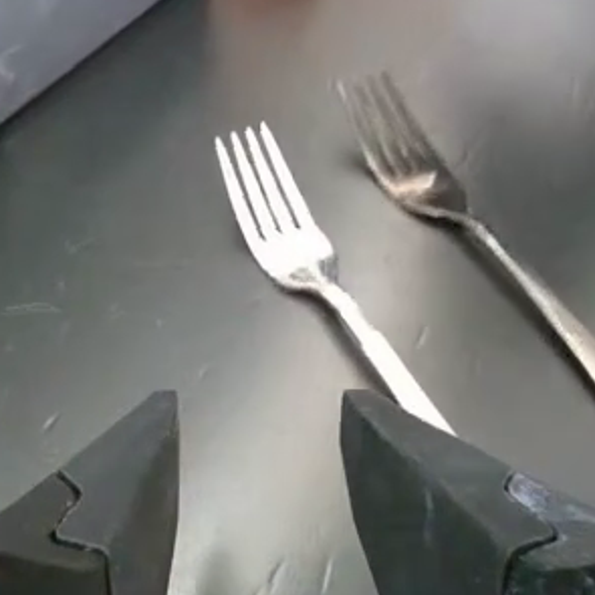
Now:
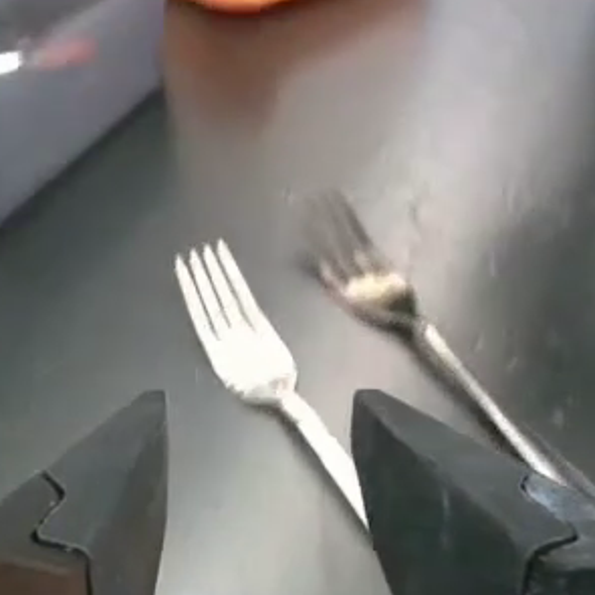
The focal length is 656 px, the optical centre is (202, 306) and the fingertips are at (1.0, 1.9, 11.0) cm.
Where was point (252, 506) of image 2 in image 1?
[285, 391]
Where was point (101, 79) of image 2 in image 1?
out of view
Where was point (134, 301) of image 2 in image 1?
[171, 181]
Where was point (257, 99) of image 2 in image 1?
out of view
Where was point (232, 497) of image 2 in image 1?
[265, 380]
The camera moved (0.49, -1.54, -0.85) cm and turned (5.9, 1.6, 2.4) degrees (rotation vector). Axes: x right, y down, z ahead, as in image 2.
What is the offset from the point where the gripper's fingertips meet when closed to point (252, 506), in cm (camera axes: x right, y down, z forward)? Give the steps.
In image 1: (285, 391)
Lens distortion: small
Corrected for the turn = (285, 391) rotated by (-5.9, -1.6, -2.4) degrees = (273, 457)
Shift in y = 457 − 506 = -49 px
Pixels from centre = 457 − 306 = 151 px
Depth = (focal length × move down − pixels from centre × move ahead) / shift = (656 × (-1.54) − 151 × (-0.85)) / (-49) = (-1010.24 − (-128.35)) / (-49) = -881.89 / (-49) = 18.0 cm
Right of the camera = (x − centre x) × depth / focal length = (252 − 202) × 18.0 / 656 = 1.4 cm
Down from the camera = (y − centre y) × depth / focal length = (506 − 306) × 18.0 / 656 = 5.5 cm
Offset = (right, down, depth) − fingertips = (1.4, 5.5, 18.0) − (1.0, 1.9, 11.0) = (0.4, 3.6, 7.0) cm
Between the fingers? no
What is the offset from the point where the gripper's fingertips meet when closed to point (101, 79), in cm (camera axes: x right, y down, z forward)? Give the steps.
In image 1: out of view, so can't triangulate
Estimated depth ≈ 28.1 cm
Right of the camera = (x − centre x) × depth / focal length = (101 − 202) × 28.1 / 656 = -4.3 cm
Down from the camera = (y − centre y) × depth / focal length = (79 − 306) × 28.1 / 656 = -9.7 cm
Offset = (right, down, depth) − fingertips = (-4.3, -9.7, 28.1) − (1.0, 1.9, 11.0) = (-5.3, -11.6, 17.1) cm
Between the fingers? no
